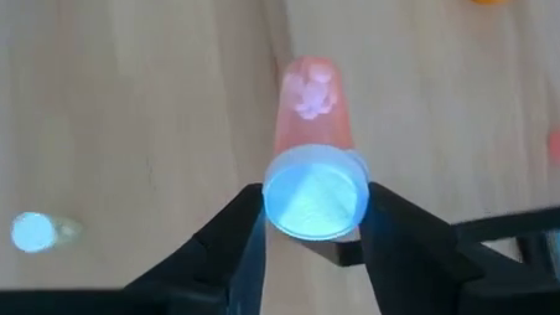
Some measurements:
The scene depth at the reddish bottle near (309, 113) is 4.9 in.
The z-distance from the camera to pixel (42, 14) is 13.9 in.
From where the picture was taken, pixel (169, 81) is about 14.1 in away.
The depth of the white cap near (315, 195) is 4.0 in.
The segment joining the white cap near (315, 195) and the reddish bottle near (309, 113) has a length of 1.3 in.
Between pixel (343, 42) and pixel (544, 270), the one more in the foreground is pixel (343, 42).
Of pixel (437, 141) and pixel (182, 237), the one farther from the camera is pixel (182, 237).
In camera coordinates, pixel (113, 56) has a depth of 14.0 in.
